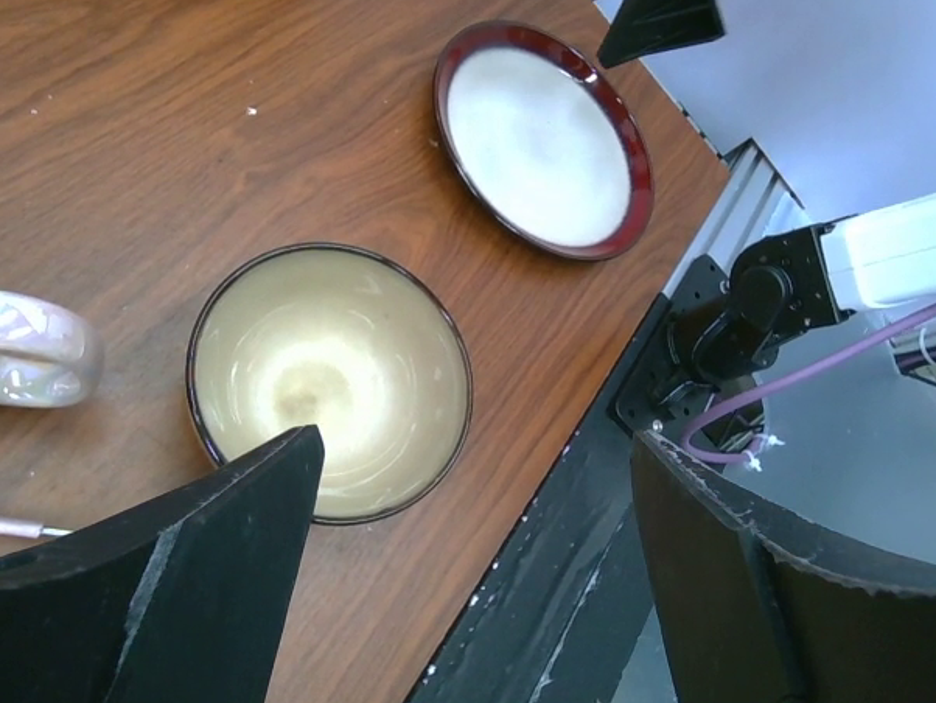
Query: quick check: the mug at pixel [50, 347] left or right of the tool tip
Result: Left.
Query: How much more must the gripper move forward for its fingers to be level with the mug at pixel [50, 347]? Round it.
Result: 0.05 metres.
